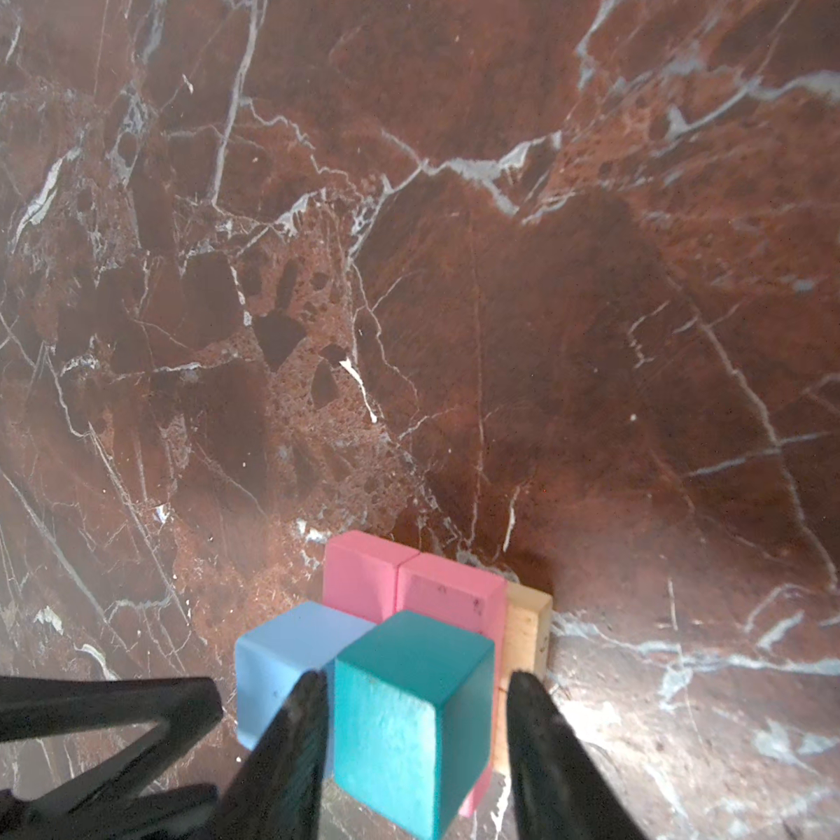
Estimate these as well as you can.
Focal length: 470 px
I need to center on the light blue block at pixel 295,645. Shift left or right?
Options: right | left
left
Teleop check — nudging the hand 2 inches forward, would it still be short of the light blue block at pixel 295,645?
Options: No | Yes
No
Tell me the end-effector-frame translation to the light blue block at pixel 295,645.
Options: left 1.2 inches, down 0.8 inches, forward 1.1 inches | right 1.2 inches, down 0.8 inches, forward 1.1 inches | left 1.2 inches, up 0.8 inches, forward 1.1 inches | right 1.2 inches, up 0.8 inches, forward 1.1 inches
left 1.2 inches, down 0.8 inches, forward 1.1 inches
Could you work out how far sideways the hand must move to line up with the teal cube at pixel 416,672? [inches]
Right 0.1 inches.
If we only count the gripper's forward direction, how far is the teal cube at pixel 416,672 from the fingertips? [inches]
0.4 inches.
